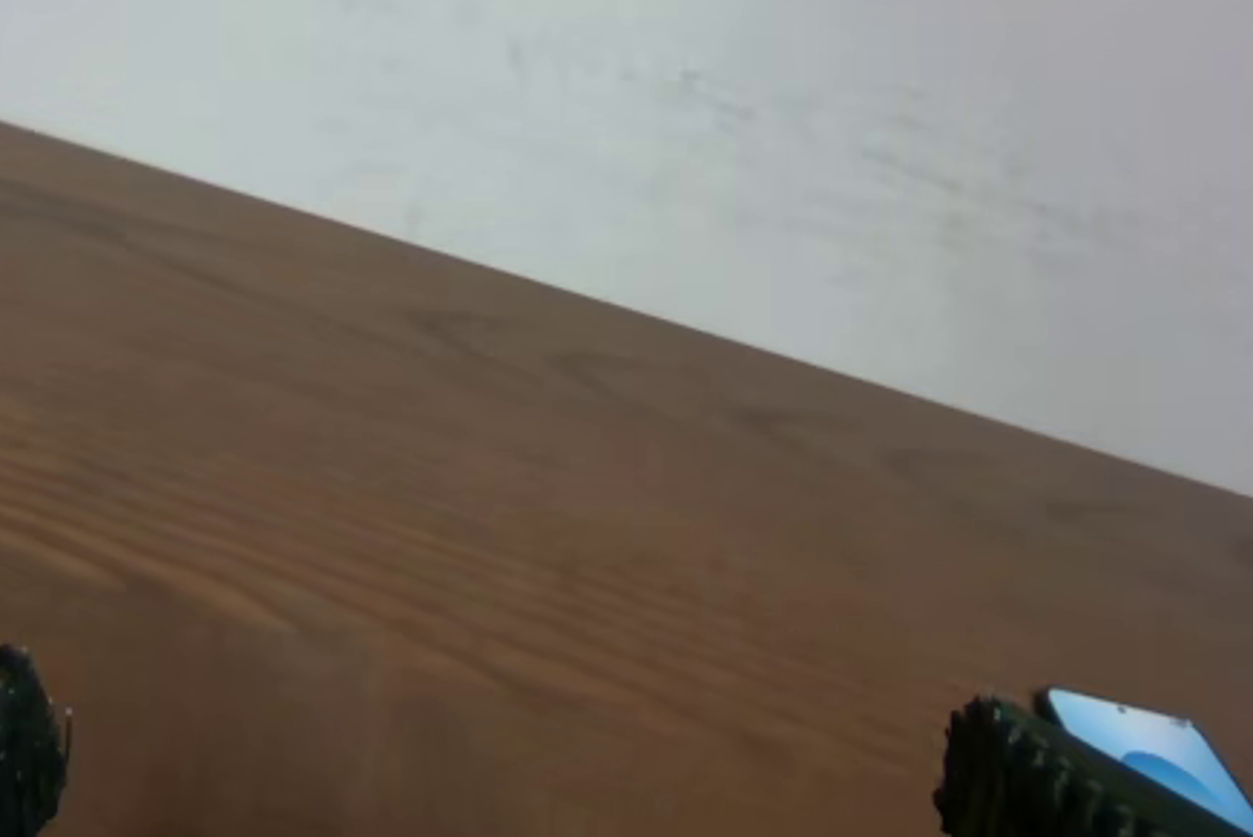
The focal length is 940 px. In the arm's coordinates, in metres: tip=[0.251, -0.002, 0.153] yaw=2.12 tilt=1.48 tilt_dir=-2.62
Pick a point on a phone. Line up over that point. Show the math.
Phone: pixel (1148, 740)
Going straight down, the gripper lands: below the image
Error right in the image ≈ 0.323 m
Error up in the image ≈ 0.190 m
Image right, in the arm's axes = (cos(yaw), sin(yaw)) = (cos(2.12), sin(2.12)) = (-0.522, 0.853)
Image up, in the arm's axes = (-sin(yaw), cos(yaw)) = (-0.853, -0.522)
Move = error right × image right + error up × image up = 0.323 × (-0.522, 0.853) + 0.190 × (-0.853, -0.522) = (-0.331, 0.176) m
Goal = tip + move = (0.251, -0.002) + (-0.331, 0.176) = (-0.080, 0.174) m
Length of the move = √((-0.331)² + 0.176²) = 0.375 m
Lined up before moving (within 0.02 m)? 0.375 ≥ 0.02, so no
